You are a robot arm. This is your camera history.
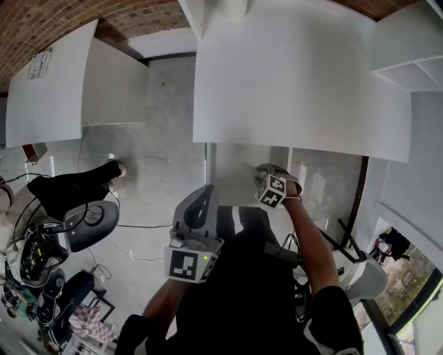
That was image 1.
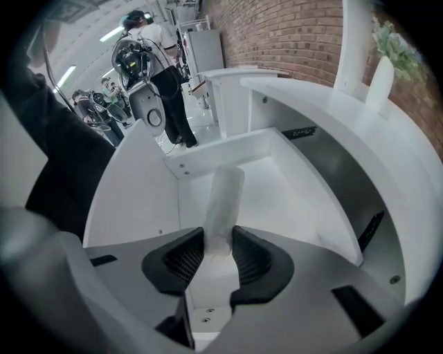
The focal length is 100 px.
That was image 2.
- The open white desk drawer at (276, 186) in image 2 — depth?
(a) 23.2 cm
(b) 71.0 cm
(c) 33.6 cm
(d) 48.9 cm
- (a)
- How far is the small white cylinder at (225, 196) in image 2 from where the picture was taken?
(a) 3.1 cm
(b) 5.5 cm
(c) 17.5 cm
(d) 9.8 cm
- (d)
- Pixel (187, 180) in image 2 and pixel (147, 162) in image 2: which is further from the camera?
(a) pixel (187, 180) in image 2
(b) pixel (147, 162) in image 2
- (a)
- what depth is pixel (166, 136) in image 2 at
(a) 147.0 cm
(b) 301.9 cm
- (a)
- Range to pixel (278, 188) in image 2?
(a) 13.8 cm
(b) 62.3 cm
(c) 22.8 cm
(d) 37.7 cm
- (c)
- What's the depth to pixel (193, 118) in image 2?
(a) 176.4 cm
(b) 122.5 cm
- (a)
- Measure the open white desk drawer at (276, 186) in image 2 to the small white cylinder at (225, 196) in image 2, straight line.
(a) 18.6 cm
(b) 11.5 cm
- (a)
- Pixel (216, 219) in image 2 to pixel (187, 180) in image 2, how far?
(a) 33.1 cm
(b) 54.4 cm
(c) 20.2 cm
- (c)
